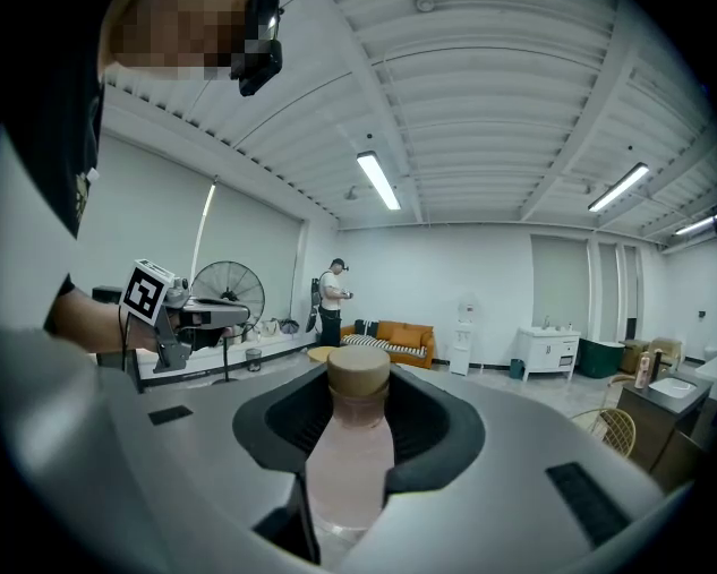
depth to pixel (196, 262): 6 feet
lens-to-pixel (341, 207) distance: 11 feet
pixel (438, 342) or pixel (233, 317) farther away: Pixel (438, 342)
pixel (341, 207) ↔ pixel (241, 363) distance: 11 feet
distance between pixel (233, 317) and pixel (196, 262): 8 feet
